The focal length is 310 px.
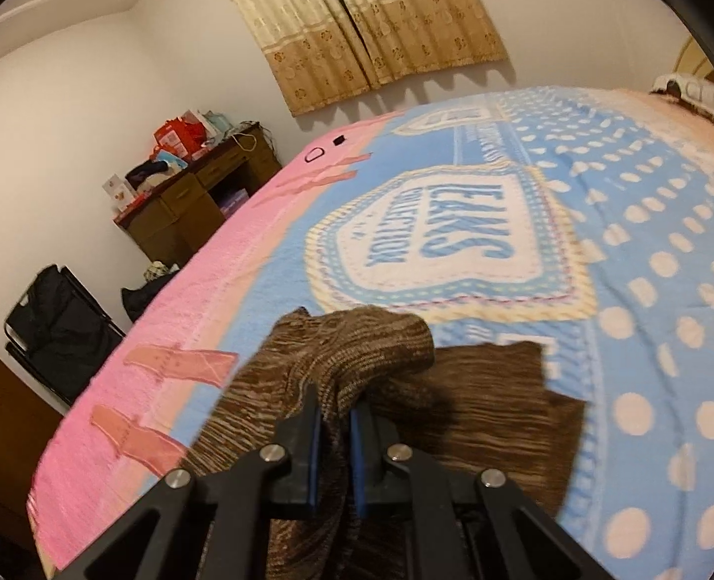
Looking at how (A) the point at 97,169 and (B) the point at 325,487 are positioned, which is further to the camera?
(A) the point at 97,169

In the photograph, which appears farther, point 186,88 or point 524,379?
point 186,88

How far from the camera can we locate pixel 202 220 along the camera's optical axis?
5.235ft

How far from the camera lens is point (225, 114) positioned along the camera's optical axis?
2.048 metres

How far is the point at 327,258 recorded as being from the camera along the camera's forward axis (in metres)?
0.374

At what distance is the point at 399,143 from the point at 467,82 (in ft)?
4.667

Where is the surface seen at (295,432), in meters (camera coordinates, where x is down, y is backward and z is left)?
(0.041, -0.080, 0.017)

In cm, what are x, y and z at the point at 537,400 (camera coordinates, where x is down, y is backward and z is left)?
(5.3, -12.8, -9.3)

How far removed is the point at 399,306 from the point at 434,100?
1943 mm

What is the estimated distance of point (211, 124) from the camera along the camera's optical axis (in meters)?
1.954

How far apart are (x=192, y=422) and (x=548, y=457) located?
0.978 ft

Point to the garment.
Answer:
[356, 351]

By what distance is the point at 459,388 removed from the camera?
0.491 ft

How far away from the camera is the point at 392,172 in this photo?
522mm

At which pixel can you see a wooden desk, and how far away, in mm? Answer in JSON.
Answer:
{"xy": [192, 202], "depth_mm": 1526}

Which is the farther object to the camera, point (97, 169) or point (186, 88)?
point (186, 88)

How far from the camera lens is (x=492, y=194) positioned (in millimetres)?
347

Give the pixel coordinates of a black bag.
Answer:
(57,326)

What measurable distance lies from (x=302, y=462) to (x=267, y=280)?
0.344m

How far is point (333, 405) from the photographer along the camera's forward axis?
0.317 ft
